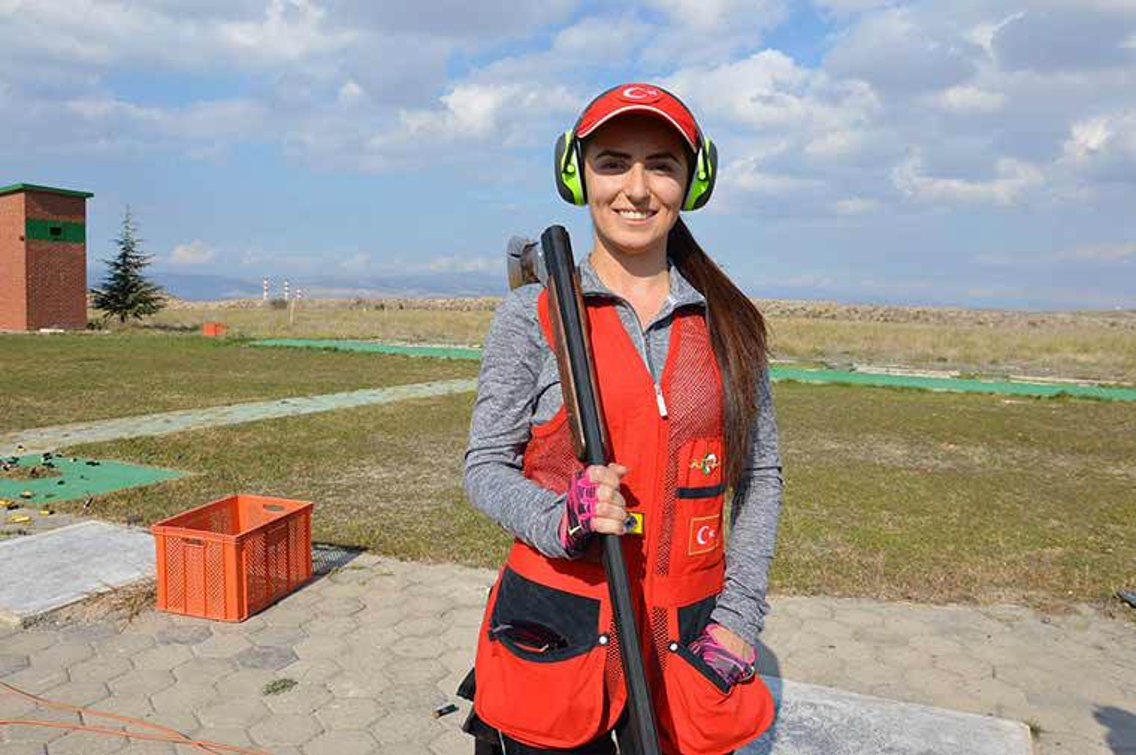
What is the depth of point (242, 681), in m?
3.98
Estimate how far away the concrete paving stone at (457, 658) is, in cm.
436.3
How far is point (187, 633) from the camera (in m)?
4.48
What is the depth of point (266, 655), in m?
4.26
